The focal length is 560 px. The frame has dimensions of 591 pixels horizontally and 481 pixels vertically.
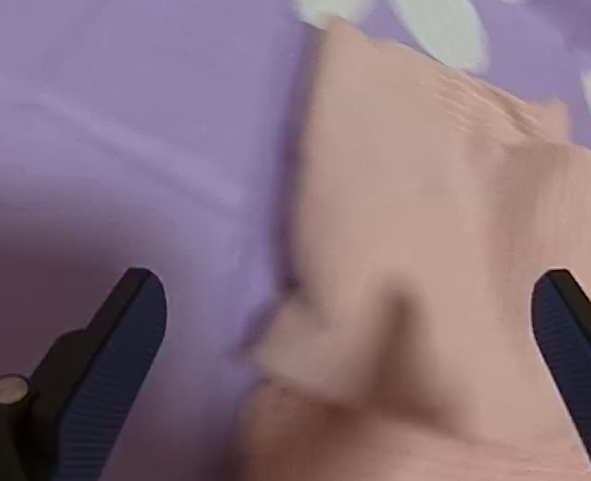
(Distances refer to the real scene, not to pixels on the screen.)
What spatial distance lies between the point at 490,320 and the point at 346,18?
0.154 metres

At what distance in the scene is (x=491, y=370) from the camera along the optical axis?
21.5cm

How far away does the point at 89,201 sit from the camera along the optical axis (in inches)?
6.87

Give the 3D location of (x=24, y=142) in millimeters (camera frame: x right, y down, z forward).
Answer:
(-92, -29, 170)

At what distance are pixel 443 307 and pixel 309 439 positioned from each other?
0.254 ft

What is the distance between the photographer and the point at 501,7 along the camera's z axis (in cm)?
31.2

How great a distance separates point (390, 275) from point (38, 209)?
127 mm

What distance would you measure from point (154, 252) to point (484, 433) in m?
0.142

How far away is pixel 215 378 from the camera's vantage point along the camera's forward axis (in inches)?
6.84

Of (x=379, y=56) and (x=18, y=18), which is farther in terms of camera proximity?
(x=379, y=56)

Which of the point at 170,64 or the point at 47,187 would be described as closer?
the point at 47,187

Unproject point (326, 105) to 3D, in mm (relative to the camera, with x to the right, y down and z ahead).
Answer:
(12, -55, 224)

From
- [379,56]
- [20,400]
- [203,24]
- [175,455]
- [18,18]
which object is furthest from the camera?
[379,56]

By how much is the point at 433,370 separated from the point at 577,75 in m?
0.245

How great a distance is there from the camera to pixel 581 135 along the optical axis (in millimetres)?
308

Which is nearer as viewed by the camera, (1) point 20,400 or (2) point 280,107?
(1) point 20,400

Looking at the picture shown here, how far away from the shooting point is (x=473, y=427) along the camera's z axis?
8.01 inches

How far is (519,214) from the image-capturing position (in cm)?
24.6

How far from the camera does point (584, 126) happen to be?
0.314m

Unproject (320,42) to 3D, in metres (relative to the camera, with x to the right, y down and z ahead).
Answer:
(0.010, -0.088, 0.238)

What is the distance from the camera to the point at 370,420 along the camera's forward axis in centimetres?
18.7

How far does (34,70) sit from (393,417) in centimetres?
17.7

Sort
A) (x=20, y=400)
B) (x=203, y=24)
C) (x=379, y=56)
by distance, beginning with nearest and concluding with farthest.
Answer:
1. (x=20, y=400)
2. (x=203, y=24)
3. (x=379, y=56)
